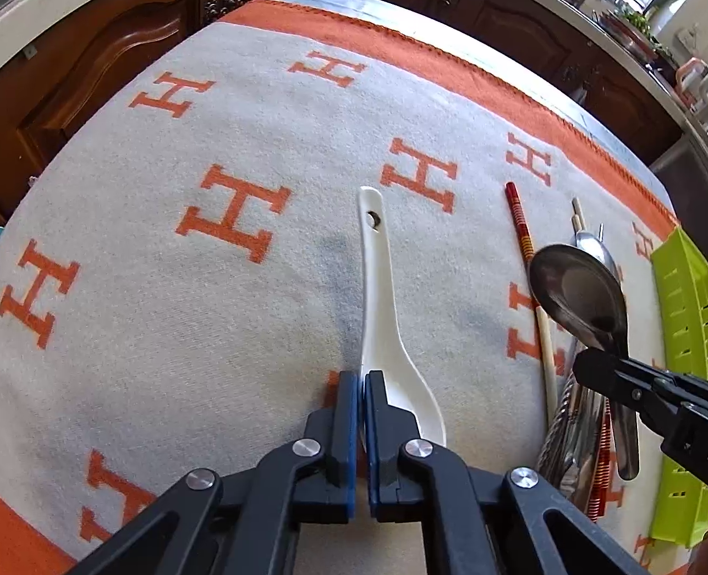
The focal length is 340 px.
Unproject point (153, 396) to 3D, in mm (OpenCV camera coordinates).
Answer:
(-79, 43, 112)

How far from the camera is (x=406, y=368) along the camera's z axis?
13.9 cm

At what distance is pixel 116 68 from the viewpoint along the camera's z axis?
234 mm

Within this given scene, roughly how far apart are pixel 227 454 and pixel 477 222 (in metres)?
0.18

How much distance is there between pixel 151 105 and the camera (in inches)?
6.53

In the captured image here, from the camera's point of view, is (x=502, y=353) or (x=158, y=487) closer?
(x=158, y=487)

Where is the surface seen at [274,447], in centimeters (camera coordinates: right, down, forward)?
(-3.1, 6.1, 11.7)

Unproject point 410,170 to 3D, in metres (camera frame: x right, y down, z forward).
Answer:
(0.033, -0.070, 0.190)

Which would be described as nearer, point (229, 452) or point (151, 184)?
point (229, 452)

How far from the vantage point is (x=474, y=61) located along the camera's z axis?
300 millimetres

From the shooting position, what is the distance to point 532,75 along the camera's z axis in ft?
1.13

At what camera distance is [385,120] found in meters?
0.20

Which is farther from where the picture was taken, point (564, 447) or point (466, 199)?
point (466, 199)

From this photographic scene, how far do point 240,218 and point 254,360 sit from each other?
0.07 meters

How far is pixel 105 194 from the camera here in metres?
0.14

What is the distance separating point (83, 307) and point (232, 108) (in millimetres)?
143

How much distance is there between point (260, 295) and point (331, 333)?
0.112 ft

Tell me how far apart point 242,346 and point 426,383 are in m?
0.08

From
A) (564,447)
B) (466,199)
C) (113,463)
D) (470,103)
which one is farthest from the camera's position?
(470,103)

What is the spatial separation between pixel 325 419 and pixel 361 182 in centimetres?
12.7

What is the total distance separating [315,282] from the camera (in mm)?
148

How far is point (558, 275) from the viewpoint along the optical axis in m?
0.13

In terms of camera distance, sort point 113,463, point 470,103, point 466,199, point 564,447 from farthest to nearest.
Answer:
point 470,103 > point 466,199 > point 564,447 > point 113,463
